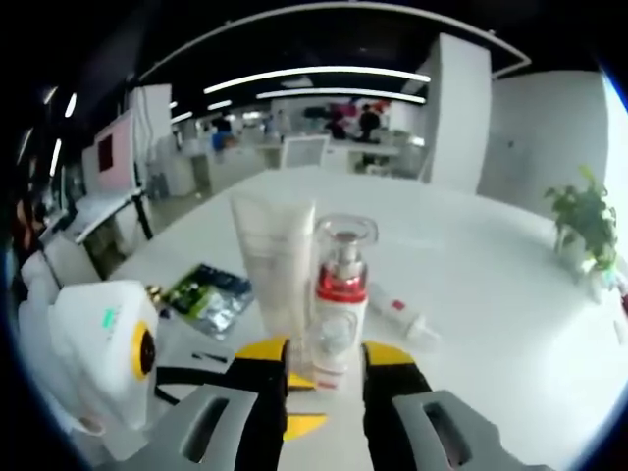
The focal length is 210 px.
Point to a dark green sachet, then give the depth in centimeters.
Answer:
[206, 294], 28.2 centimeters

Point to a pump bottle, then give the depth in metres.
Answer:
(339,294), 0.136 metres

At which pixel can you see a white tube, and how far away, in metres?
[275, 265], 0.134 metres

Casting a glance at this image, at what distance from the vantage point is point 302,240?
12.3 centimetres

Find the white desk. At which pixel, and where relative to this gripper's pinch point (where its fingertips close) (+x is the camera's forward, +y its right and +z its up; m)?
(471, 265), offset (0.235, 0.294, 0.013)

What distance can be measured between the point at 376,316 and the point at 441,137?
271.0 cm

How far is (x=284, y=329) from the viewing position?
167 millimetres

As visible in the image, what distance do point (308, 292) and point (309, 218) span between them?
57mm

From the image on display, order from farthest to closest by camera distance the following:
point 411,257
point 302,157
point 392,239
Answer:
point 302,157
point 392,239
point 411,257

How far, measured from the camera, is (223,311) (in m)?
0.259

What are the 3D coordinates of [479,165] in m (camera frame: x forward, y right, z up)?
(2.119, 2.071, 1.084)

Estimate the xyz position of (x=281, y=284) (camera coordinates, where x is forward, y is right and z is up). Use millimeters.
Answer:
(139, -31, -27)

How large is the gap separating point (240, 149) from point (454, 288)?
260.5cm

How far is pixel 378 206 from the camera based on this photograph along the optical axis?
601 millimetres

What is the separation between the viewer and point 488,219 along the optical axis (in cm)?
58.9

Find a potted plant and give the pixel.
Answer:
[584, 226]

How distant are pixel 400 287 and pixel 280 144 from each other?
2.393 m

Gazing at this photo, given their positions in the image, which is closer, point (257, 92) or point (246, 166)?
point (246, 166)

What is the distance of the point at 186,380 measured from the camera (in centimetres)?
9.2

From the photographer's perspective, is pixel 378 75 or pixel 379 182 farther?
pixel 378 75

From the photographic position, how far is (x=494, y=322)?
0.235 m

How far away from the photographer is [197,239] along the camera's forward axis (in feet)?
1.396
